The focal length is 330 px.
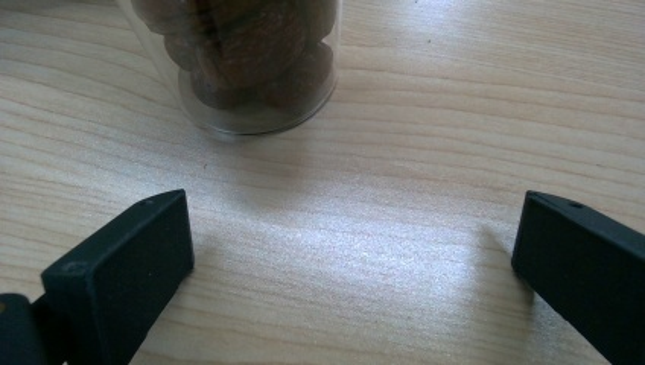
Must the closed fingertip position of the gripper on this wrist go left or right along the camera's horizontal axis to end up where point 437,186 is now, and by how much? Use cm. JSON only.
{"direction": "right", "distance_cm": 4.2}

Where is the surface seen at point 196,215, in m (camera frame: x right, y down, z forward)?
(-0.054, 0.014, 0.142)

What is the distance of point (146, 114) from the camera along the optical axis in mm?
166

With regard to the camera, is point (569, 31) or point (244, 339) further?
point (569, 31)

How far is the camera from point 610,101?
0.167 metres

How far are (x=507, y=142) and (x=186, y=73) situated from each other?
0.478ft

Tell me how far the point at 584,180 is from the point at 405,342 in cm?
11.0

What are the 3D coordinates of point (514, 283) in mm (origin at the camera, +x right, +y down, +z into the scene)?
(75, 39, 128)

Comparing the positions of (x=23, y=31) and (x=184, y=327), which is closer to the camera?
(x=184, y=327)

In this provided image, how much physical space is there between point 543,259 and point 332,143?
3.82 inches

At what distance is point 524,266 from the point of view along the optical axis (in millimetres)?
97

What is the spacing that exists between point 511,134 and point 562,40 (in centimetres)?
7.9

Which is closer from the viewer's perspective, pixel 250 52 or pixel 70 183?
pixel 250 52

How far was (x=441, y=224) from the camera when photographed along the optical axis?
0.139 m

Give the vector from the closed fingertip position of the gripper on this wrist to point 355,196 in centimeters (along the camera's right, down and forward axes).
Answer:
(0.6, 0.0, 3.2)

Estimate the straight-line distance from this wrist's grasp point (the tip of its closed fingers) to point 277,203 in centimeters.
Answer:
4.2

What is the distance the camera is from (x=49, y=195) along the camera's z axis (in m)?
0.146

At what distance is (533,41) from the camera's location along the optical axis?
187 millimetres

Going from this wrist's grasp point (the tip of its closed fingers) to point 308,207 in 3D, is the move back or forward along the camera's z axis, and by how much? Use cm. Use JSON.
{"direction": "forward", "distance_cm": 3.1}

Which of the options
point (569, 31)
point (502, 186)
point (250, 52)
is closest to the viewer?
point (250, 52)

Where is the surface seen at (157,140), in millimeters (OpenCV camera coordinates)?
(-79, -20, 159)

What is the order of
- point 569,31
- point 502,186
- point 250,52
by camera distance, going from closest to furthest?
point 250,52, point 502,186, point 569,31

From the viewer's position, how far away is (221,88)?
0.430 feet

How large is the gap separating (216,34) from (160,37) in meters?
0.021

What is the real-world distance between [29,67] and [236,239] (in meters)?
0.160

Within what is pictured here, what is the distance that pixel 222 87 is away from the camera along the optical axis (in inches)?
5.11

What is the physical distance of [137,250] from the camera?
0.070m
